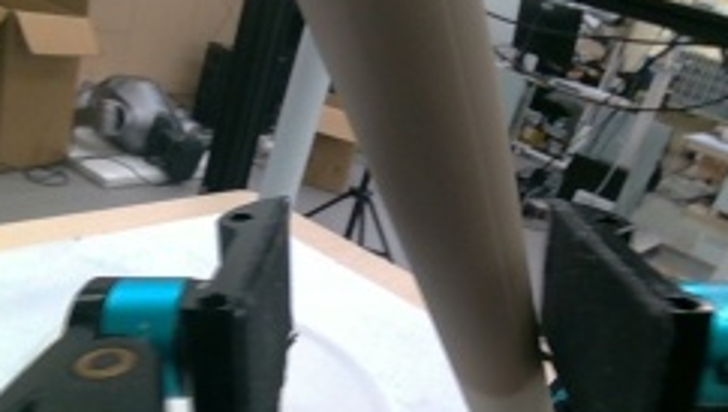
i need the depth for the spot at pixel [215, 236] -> About 0.596 metres.
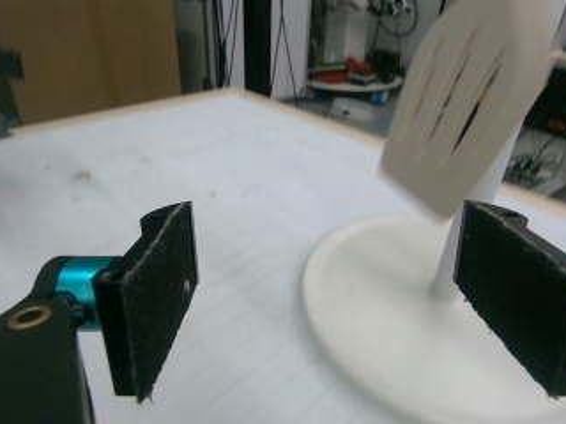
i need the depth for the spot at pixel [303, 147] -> About 0.523 metres.
